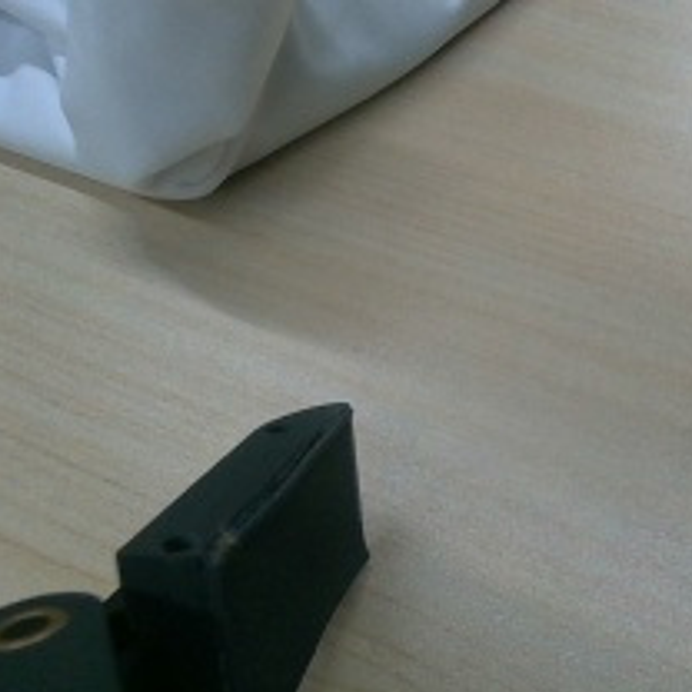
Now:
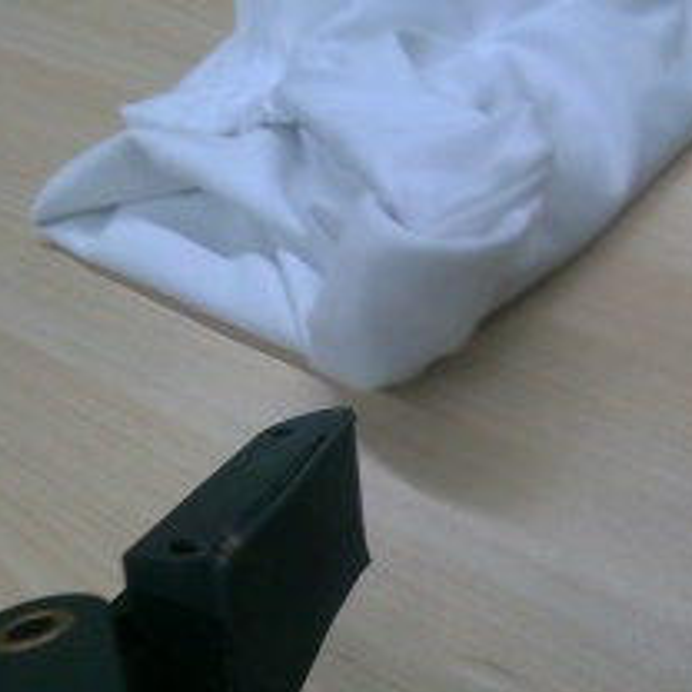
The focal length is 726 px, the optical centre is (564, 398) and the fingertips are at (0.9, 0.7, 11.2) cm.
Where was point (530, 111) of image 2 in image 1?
out of view
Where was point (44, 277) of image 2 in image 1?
out of view
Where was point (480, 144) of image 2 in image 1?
out of view
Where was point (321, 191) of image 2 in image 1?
out of view
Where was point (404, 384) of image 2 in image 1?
[195, 200]
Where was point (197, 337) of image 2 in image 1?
out of view
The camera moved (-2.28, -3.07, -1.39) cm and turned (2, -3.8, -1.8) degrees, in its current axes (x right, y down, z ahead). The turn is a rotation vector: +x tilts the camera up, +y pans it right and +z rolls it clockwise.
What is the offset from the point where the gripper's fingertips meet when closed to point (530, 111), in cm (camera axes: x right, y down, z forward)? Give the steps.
Same point in image 1: out of view, so can't triangulate
Depth by eye ≈ 14.2 cm
Right of the camera = (x - centre x) × depth / focal length = (530 - 564) × 14.2 / 726 = -0.7 cm
Down from the camera = (y - centre y) × depth / focal length = (111 - 398) × 14.2 / 726 = -5.6 cm
Offset = (right, down, depth) - fingertips = (-0.7, -5.6, 14.2) - (0.9, 0.7, 11.2) = (-1.6, -6.3, 3.0) cm
Between the fingers? no
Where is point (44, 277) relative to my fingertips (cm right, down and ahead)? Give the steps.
Same point in image 1: out of view, so can't triangulate
Depth by eye ≈ 17.6 cm
Right of the camera = (x - centre x) × depth / focal length = (44 - 564) × 17.6 / 726 = -12.6 cm
Down from the camera = (y - centre y) × depth / focal length = (277 - 398) × 17.6 / 726 = -2.9 cm
Offset = (right, down, depth) - fingertips = (-12.6, -2.9, 17.6) - (0.9, 0.7, 11.2) = (-13.5, -3.6, 6.4) cm
Between the fingers? no
